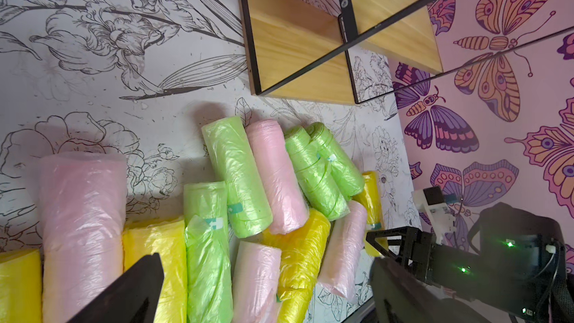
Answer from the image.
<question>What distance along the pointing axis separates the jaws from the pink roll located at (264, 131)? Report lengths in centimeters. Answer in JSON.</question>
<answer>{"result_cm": 21.3}</answer>
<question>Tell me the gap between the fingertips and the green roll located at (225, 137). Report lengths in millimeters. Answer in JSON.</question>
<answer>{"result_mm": 183}</answer>
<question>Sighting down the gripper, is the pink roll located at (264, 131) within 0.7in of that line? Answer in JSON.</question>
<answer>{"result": false}</answer>
